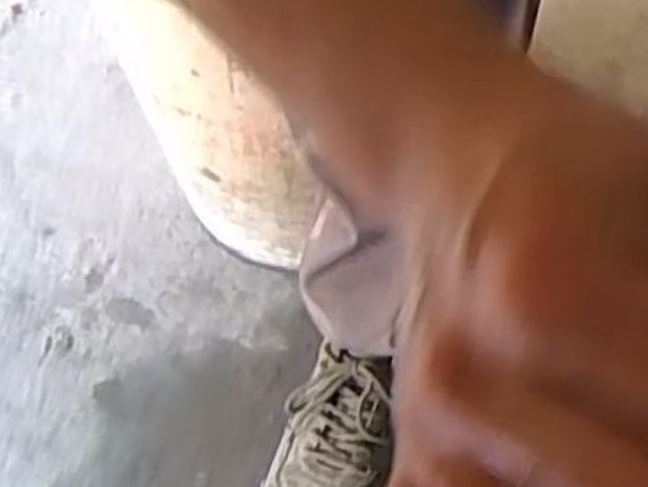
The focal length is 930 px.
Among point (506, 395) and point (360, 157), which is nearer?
point (506, 395)

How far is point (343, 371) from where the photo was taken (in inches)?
25.33

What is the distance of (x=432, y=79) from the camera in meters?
0.223

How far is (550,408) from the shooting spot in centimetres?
15.9

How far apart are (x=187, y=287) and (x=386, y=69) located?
1.977 feet

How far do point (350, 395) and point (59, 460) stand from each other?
0.241 meters

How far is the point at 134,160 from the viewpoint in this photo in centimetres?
91.0

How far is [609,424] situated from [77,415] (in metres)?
0.651

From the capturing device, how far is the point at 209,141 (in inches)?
27.63

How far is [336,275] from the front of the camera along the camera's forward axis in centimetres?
61.3

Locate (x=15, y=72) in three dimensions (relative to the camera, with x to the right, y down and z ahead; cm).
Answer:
(-30.2, -16.4, 100.8)

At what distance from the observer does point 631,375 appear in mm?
151

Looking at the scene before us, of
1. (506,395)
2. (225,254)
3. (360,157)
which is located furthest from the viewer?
(225,254)

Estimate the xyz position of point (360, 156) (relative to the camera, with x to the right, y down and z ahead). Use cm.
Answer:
(1.0, -2.1, 24.0)

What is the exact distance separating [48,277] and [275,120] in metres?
0.289

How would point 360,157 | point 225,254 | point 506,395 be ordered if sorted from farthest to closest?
point 225,254 > point 360,157 > point 506,395

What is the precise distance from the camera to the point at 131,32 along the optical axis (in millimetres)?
660

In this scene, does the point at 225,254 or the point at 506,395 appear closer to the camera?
the point at 506,395

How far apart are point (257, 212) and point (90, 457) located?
8.93 inches

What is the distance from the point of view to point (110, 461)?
0.724m

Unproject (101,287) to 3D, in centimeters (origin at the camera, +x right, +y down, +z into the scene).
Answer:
(-18.6, 4.0, 82.6)

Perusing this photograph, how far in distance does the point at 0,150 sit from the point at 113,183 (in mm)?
117
